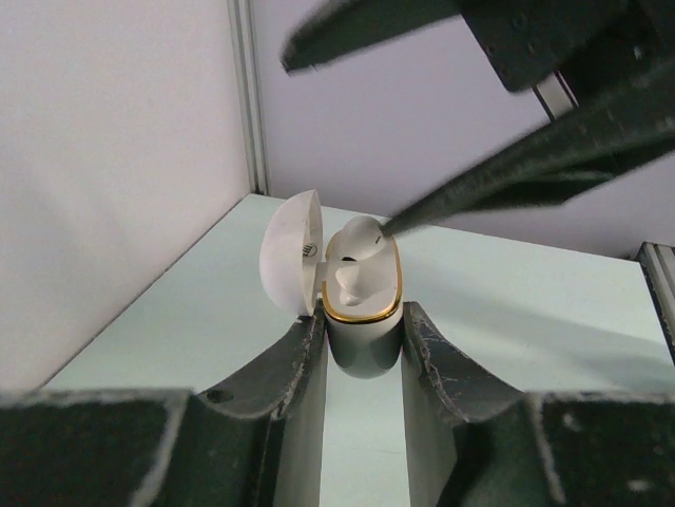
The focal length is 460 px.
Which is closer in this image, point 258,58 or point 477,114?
point 477,114

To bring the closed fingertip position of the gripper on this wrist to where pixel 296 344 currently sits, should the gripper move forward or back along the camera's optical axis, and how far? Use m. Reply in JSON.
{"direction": "back", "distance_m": 0.043}

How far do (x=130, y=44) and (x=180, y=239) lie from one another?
0.282m

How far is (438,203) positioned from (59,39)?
51.8 centimetres

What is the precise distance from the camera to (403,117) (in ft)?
2.534

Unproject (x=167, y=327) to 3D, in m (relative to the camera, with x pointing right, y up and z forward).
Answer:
(-0.217, -0.095, 0.599)

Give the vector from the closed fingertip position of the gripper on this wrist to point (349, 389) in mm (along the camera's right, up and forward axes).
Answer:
(4, -135, 367)

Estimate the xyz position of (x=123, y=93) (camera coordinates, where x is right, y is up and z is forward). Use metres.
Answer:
(-0.260, 0.195, 0.574)

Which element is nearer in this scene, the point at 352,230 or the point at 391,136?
the point at 352,230

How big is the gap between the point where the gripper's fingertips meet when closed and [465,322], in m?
0.485

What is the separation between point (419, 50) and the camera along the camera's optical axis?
702 millimetres

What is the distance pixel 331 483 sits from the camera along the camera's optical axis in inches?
16.86

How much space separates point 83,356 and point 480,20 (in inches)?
22.54

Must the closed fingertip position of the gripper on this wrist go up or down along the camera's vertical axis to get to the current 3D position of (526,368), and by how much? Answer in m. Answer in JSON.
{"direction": "down", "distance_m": 0.120}

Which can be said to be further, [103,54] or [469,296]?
[469,296]

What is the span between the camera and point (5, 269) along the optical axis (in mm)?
474

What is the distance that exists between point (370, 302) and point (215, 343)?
488 millimetres

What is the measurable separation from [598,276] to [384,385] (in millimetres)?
407

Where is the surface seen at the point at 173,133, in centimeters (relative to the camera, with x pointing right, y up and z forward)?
(-23.4, 17.2, 67.2)

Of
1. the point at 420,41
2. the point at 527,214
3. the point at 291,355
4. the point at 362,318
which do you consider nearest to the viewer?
the point at 291,355

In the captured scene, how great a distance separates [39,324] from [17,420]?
573mm

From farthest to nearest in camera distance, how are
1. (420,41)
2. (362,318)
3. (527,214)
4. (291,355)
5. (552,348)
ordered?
1. (527,214)
2. (420,41)
3. (552,348)
4. (362,318)
5. (291,355)

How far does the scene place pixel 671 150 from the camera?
12.5 cm

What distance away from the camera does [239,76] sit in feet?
2.630

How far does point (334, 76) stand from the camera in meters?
0.772

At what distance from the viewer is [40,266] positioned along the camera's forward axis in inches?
20.07

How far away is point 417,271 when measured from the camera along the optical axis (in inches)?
27.25
